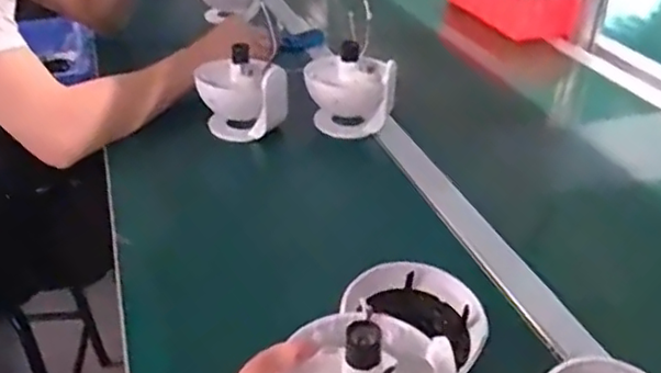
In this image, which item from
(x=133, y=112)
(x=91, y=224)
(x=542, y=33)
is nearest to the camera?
(x=133, y=112)

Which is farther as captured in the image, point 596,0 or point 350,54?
point 596,0

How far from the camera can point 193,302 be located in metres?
0.976

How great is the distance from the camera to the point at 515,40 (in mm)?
1296

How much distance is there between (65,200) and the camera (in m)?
1.035

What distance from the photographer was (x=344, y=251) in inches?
36.93

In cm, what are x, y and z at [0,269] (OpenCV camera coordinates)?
(-52.5, 13.2, 106.5)

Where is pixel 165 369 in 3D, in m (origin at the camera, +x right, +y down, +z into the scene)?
(-0.247, 0.273, 1.013)

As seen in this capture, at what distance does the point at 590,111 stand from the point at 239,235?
74.2 centimetres

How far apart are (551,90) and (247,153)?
68.1cm

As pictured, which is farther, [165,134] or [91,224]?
[91,224]

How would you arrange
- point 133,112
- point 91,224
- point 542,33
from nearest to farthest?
point 133,112 < point 91,224 < point 542,33

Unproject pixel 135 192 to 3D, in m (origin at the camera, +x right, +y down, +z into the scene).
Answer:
(-0.265, 0.008, 0.913)

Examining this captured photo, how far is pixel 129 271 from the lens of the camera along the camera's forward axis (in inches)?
37.90

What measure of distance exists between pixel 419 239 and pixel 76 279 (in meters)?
0.612

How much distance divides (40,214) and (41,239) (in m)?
0.054

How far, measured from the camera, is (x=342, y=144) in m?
0.902

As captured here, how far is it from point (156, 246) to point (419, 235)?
14.42 inches

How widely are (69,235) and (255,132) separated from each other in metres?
0.405

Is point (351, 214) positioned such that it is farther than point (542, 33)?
No

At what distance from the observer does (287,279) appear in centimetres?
95.5

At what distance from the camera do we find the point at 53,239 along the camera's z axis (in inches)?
42.30

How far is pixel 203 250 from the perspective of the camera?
3.115 ft
